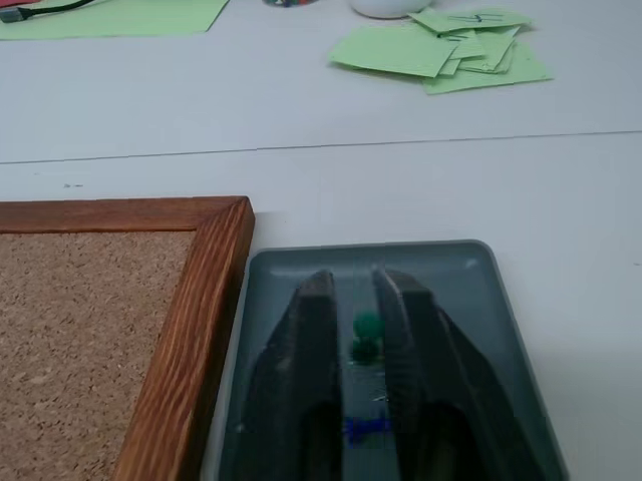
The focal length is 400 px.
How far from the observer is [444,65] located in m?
0.264

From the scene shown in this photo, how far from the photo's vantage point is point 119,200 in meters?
0.174

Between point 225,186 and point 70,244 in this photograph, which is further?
point 225,186

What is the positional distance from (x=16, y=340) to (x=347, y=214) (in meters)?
0.136

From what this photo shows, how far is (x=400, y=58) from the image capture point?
27.1 cm

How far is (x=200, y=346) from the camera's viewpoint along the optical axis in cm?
12.6

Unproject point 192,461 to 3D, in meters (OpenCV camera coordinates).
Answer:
(-0.035, 0.061, 0.111)

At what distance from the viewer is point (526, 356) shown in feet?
0.415

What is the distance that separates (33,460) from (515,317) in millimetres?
159

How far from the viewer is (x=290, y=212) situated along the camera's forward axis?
0.186 meters

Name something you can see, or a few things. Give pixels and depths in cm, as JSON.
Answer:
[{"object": "tray", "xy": [471, 263], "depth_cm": 15.8}]

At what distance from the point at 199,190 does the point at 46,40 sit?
0.268 meters

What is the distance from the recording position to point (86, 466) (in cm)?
10.8

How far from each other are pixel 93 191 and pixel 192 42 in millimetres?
179

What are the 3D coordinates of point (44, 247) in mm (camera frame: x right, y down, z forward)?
(-114, 1, 165)

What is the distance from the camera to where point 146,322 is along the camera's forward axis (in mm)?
136

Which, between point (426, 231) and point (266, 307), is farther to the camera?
point (426, 231)

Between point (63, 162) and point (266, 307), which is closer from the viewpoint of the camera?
point (266, 307)
